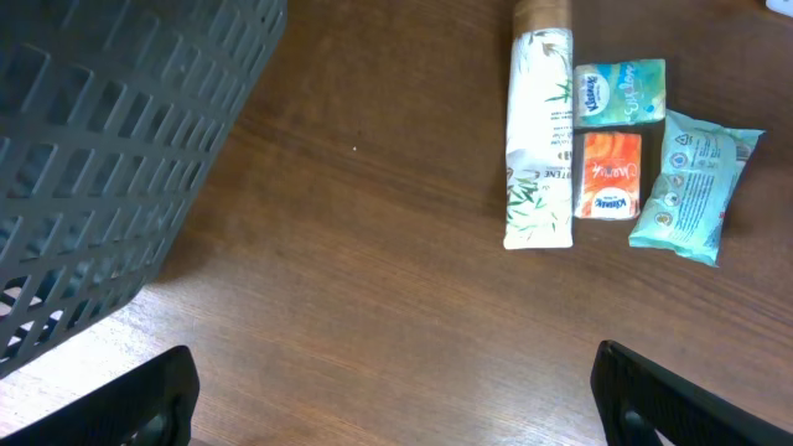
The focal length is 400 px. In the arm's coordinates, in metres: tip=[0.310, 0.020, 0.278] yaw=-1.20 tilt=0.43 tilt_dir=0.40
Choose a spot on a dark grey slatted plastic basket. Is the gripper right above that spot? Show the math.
Dark grey slatted plastic basket: at (112, 161)
Going straight down, the gripper lands at: (402, 250)
Gap right in the picture ≈ -0.162 m
Gap up in the picture ≈ 0.064 m
Picture right, in the arm's axes = (cos(yaw), sin(yaw)) = (cos(-1.20), sin(-1.20)) = (0.362, -0.932)
Picture up, in the arm's axes = (-sin(yaw), cos(yaw)) = (0.932, 0.362)
Move = gap right · picture right + gap up · picture up = -0.162 · (0.362, -0.932) + 0.064 · (0.932, 0.362) = (0.001, 0.174) m
New position = tip + move = (0.310, 0.020) + (0.001, 0.174) = (0.311, 0.194) m
Length of the move = √(0.001² + 0.174²) = 0.174 m
Lined up (within 0.02 m)? 0.174 ≥ 0.02, so no
